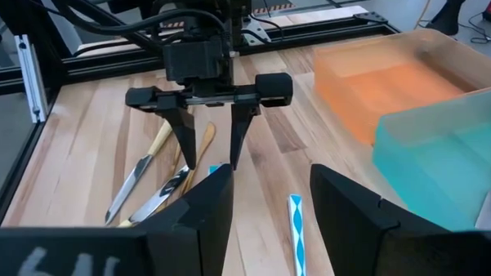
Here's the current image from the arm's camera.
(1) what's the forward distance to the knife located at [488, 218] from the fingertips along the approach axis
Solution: 15.2 cm
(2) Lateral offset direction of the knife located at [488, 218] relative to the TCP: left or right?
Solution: right
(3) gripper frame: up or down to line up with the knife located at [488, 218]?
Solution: down
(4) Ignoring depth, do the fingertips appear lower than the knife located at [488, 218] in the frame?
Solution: no
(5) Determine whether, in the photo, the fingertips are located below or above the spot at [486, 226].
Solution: above
